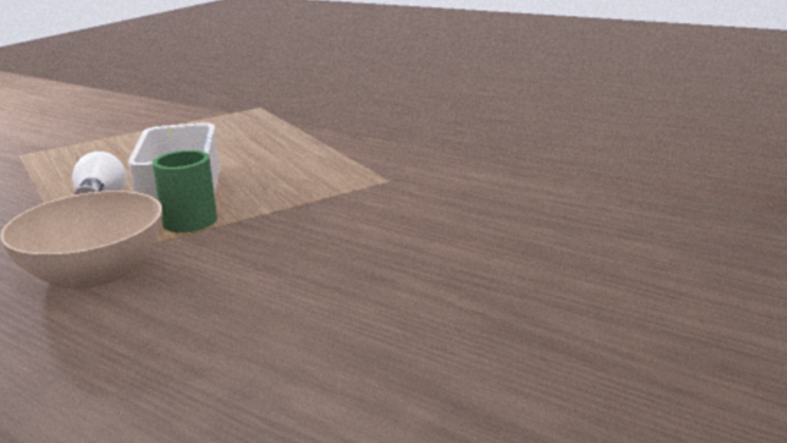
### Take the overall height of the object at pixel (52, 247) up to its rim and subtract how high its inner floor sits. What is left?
about 4.6 centimeters

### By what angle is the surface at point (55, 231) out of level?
about 56 degrees

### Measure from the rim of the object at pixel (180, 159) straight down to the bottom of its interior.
about 6.6 centimeters

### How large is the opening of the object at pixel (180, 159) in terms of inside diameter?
about 4.6 centimeters

